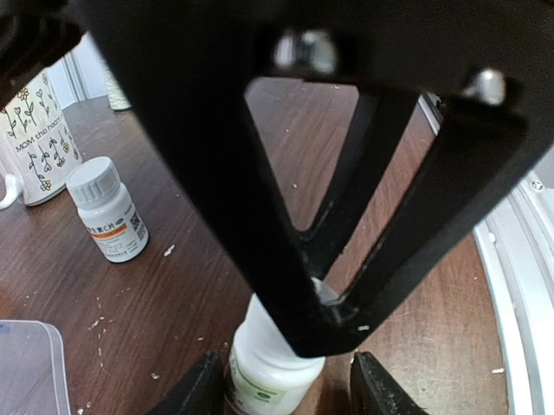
Compared with panning left, does panning the camera right carry more or less chance of the white vial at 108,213 blocking the middle of the view? less
If someone looks at a mirrored copy of this photo, which side, right or left, should they search for the white vial? right
If the image is covered over from the bottom upward, is the white vial hidden before the white bottle at 270,379? no
Towing the white vial and the white bottle at 270,379 away from the lens together, is the white vial the trailing one? no
If a sonar at the camera pinged, whose echo would come back last, the white bottle at 270,379 or the white vial? the white vial
